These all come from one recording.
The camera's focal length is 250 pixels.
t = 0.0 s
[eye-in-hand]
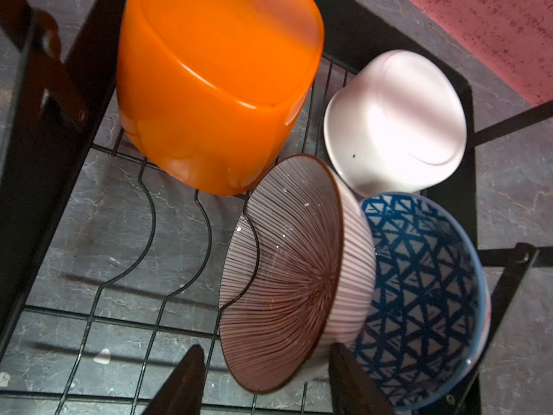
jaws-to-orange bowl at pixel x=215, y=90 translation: 2 centimeters to the left, then 9 centimeters up, then 5 centimeters forward
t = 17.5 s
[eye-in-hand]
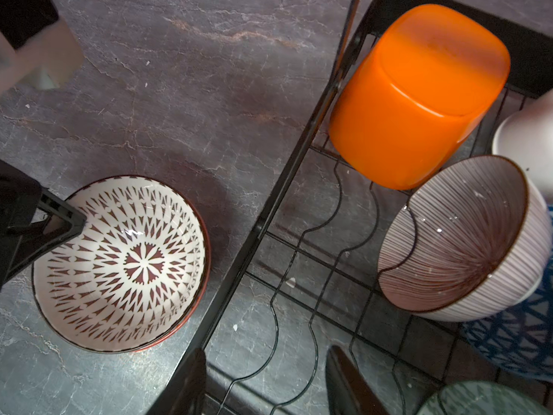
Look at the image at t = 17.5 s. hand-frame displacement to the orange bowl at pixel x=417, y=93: 10 centimeters to the right, then 8 centimeters up, then 12 centimeters forward
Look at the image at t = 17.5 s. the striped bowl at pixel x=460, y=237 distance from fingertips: 20 centimeters
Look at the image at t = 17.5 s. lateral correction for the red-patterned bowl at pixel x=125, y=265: 12 centimeters to the left
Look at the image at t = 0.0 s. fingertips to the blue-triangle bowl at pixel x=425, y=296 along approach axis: 7 centimeters
